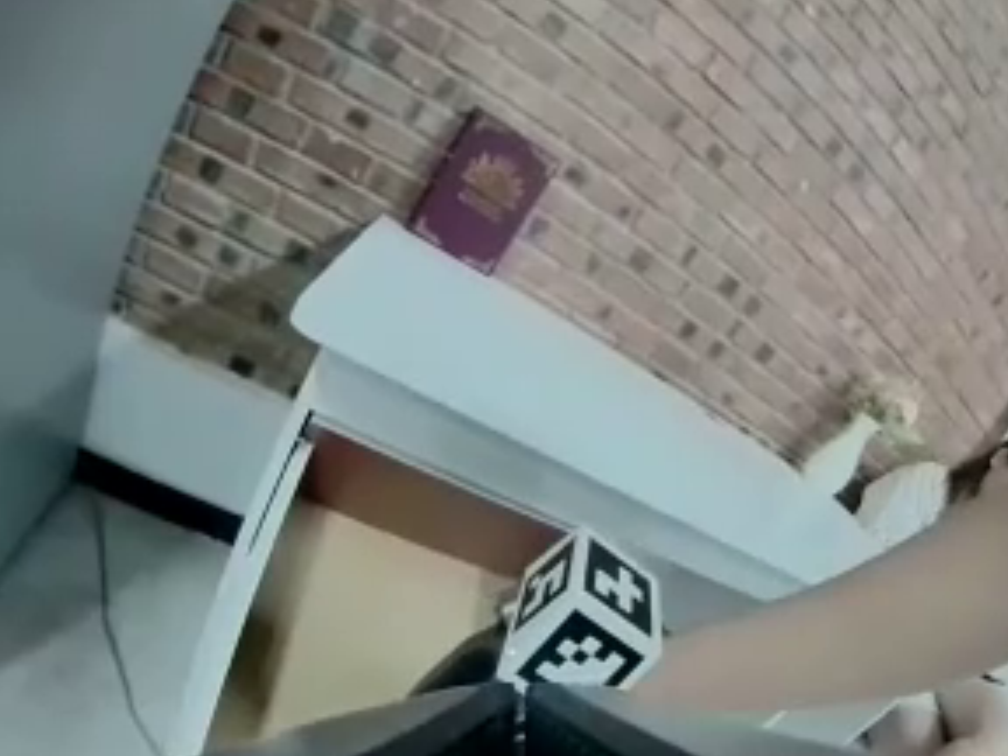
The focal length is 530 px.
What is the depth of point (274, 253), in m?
0.85
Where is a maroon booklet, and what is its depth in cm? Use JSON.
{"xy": [491, 187], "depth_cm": 81.2}
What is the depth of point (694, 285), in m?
1.01
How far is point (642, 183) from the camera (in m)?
0.89
